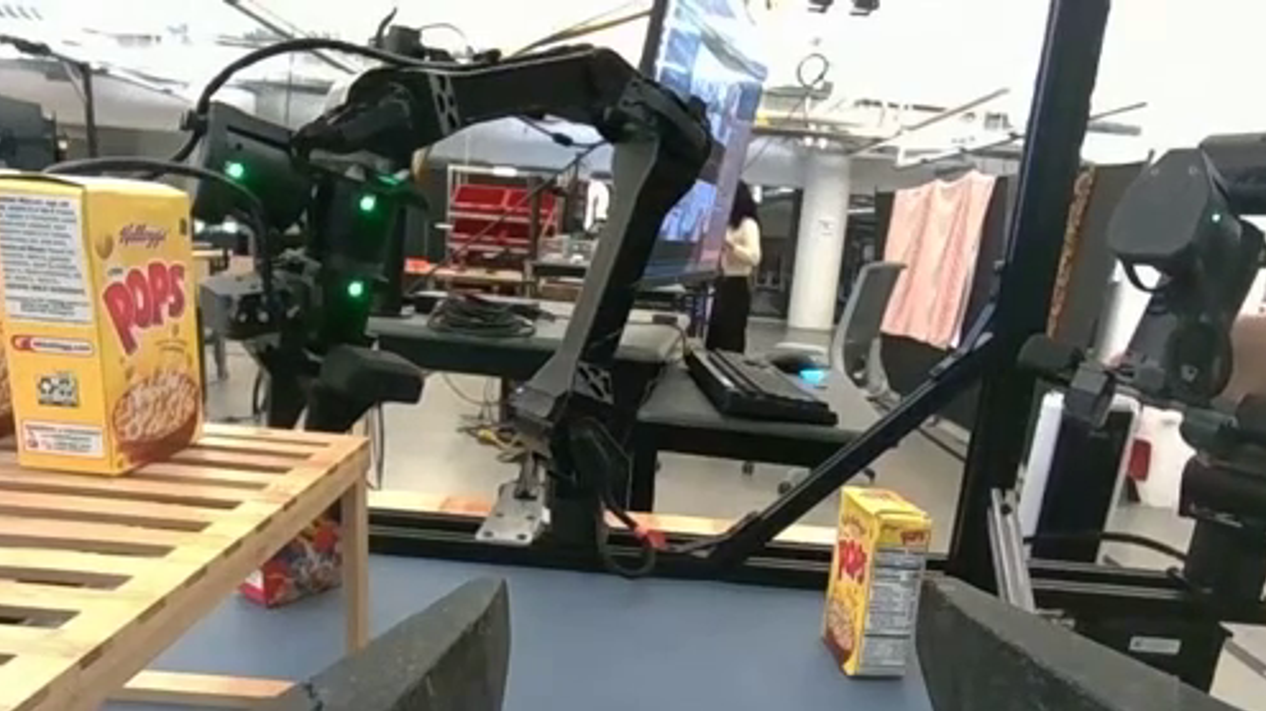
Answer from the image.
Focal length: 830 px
How far does the yellow box seen at (98, 280) lie from the point of view of this shot?
334 mm
